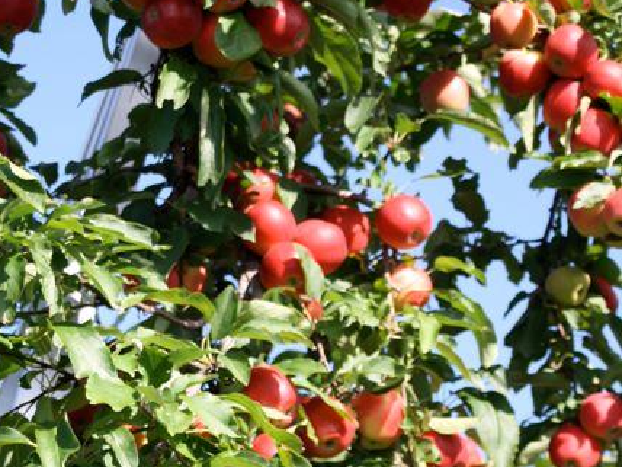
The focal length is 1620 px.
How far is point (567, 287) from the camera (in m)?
2.955
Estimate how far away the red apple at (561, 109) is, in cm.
275.2
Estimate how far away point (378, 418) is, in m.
2.492
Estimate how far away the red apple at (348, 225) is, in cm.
281.8
